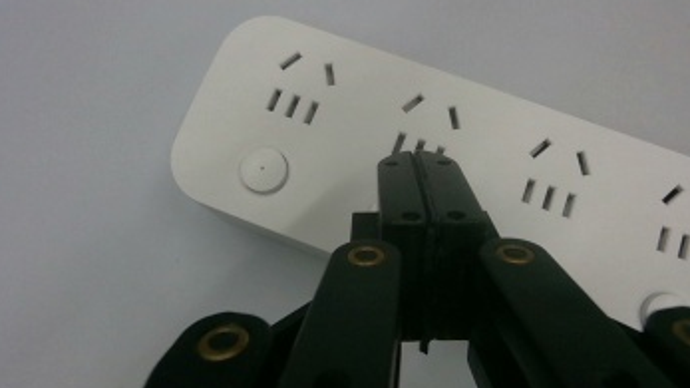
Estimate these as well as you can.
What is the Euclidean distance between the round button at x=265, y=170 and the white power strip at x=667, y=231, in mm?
Just about 124 millimetres.

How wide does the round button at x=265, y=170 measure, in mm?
Close to 14 millimetres.

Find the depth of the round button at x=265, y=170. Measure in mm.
Depth: 132 millimetres.

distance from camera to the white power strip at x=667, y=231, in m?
The white power strip at x=667, y=231 sits about 0.130 metres away.

